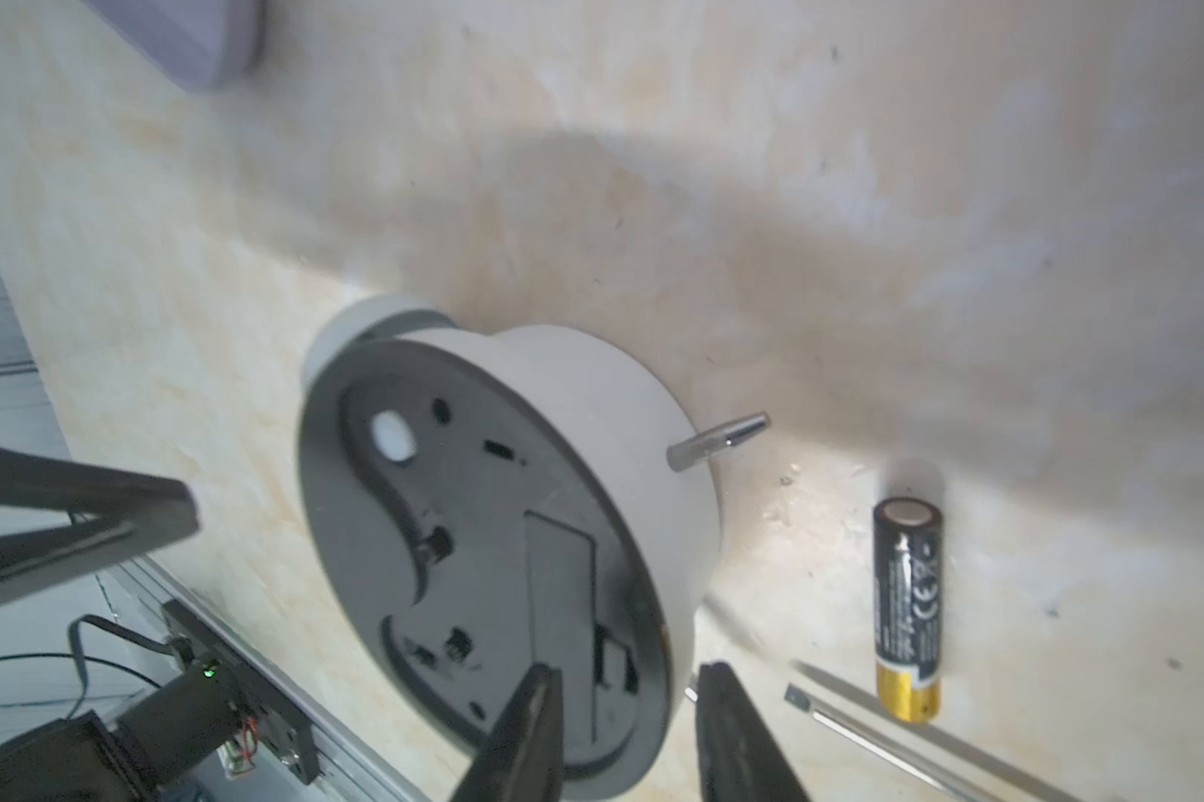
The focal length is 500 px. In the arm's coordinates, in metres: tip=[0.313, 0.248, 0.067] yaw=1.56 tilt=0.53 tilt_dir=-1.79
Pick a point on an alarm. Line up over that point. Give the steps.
Alarm: pixel (511, 551)
Going straight down, the gripper lands at: (634, 662)
Offset right in the picture ≈ -0.029 m
Offset up in the picture ≈ 0.013 m
Picture right, in the arm's axes = (cos(yaw), sin(yaw)) = (cos(1.56), sin(1.56)) = (0.011, 1.000)
Picture up, in the arm's axes = (-sin(yaw), cos(yaw)) = (-1.000, 0.011)
Move = offset right × picture right + offset up × picture up = -0.029 × (0.011, 1.000) + 0.013 × (-1.000, 0.011) = (-0.013, -0.029) m
Target = tip + move = (0.313, 0.248) + (-0.013, -0.029) = (0.300, 0.219) m
Distance to move = √((-0.013)² + (-0.029)²) = 0.032 m
Lined up before moving (within 0.02 m)? 0.032 ≥ 0.02, so no
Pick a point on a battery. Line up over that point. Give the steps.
Battery: pixel (910, 606)
Going straight down, the gripper lands at: (634, 662)
Offset right in the picture ≈ 0.046 m
Offset up in the picture ≈ -0.002 m
Picture right, in the arm's axes = (cos(yaw), sin(yaw)) = (cos(1.56), sin(1.56)) = (0.011, 1.000)
Picture up, in the arm's axes = (-sin(yaw), cos(yaw)) = (-1.000, 0.011)
Move = offset right × picture right + offset up × picture up = 0.046 × (0.011, 1.000) + (-0.002) × (-1.000, 0.011) = (0.003, 0.046) m
Target = tip + move = (0.313, 0.248) + (0.003, 0.046) = (0.316, 0.294) m
Distance to move = √(0.003² + 0.046²) = 0.046 m
Lined up before moving (within 0.02 m)? 0.046 ≥ 0.02, so no
